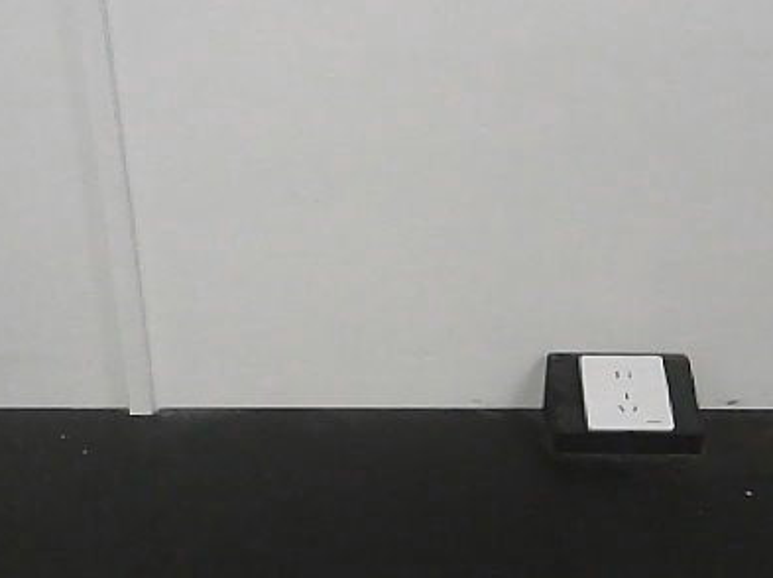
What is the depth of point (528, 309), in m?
1.00
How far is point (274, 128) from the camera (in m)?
0.93
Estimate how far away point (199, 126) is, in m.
0.93
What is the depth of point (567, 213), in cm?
95.7
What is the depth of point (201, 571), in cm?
82.1
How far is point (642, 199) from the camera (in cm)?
95.0
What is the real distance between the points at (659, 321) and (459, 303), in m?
0.21
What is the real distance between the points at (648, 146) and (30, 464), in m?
0.68
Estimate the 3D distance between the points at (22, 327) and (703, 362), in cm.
72.2
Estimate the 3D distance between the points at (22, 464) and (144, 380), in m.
0.15
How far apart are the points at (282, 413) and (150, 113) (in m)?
0.34
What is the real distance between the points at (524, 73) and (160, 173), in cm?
36.2
